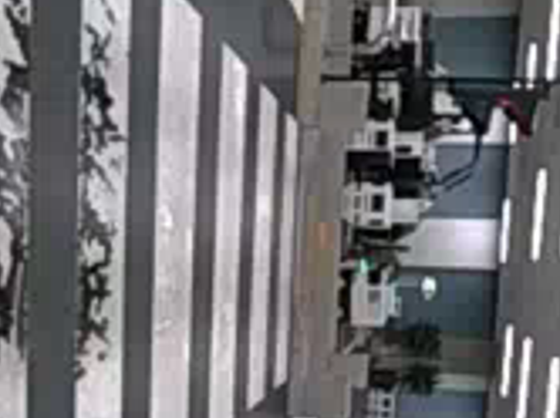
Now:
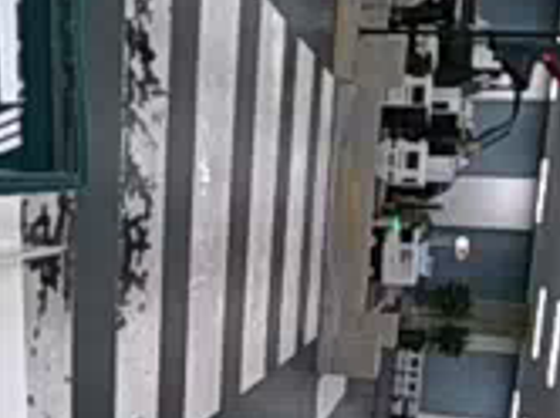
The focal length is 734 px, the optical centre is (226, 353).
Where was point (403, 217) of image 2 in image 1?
[370, 258]
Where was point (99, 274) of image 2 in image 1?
[56, 323]
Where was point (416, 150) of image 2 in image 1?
[381, 193]
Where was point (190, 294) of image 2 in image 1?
[153, 341]
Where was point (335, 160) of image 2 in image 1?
[301, 203]
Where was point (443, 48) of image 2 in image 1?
[404, 94]
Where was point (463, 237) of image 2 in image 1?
[430, 277]
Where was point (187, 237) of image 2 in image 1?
[149, 283]
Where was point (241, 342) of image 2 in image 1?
[208, 388]
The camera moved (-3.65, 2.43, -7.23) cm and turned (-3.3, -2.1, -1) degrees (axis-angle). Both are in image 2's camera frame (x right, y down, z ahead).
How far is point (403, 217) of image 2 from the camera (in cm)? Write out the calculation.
In image 1: (370, 258)
Lens distortion: small
With the camera's turn undone = (370, 258) rotated by (3.3, 2.1, 1) degrees = (402, 217)
Parallax in x = 402 - 403 = -1 px, too small to triangulate
Depth ≈ 933.5 cm
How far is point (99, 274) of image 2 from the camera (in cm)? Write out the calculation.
In image 1: (56, 323)
Lens distortion: small
With the camera's turn undone = (56, 323) rotated by (3.3, 2.1, 1) degrees = (84, 278)
Parallax in x = 84 - 99 = -15 px
Pixels from centre = 84 - 226 = -142 px
Depth = (focal length * move right - pixels from centre * move ahead) / parallax = (734 * (-3.65) - (-142) * (-7.23)) / (-15) = (-2679.1 - 1026.66) / (-15) = -3705.76 / (-15) = 247.1 cm
